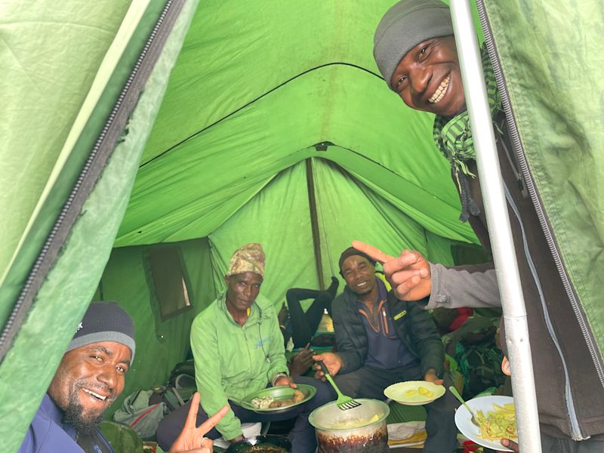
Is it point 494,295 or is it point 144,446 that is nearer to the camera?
point 494,295

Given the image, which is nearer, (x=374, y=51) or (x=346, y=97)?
(x=374, y=51)

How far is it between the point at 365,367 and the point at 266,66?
6.94ft

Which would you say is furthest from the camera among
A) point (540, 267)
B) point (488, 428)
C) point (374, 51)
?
point (488, 428)

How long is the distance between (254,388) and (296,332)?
60.2 inches

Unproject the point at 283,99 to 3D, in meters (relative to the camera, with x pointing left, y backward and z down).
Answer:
(0.10, -3.02, -0.67)

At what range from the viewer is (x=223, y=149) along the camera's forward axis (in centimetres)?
305

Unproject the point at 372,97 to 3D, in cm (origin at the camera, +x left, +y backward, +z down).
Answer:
(-38, -309, -70)

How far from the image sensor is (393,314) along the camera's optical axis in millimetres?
3766

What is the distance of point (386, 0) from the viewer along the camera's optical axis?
7.32 feet

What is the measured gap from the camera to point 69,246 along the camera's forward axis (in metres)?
0.95

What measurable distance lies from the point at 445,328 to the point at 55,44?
4114mm

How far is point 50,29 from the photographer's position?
3.51 feet

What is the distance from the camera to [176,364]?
4602 millimetres

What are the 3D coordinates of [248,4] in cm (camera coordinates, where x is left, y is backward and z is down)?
(19, -206, -80)

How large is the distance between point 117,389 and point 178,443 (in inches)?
11.4

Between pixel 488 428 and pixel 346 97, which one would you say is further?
pixel 346 97

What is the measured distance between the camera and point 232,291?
3.60 meters

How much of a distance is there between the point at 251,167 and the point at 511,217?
2.65 metres

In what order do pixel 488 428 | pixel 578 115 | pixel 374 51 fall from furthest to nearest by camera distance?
pixel 488 428
pixel 374 51
pixel 578 115

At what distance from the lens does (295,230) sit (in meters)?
5.38

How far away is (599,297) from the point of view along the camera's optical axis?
1.06 m

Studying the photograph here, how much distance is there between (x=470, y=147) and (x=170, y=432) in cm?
256
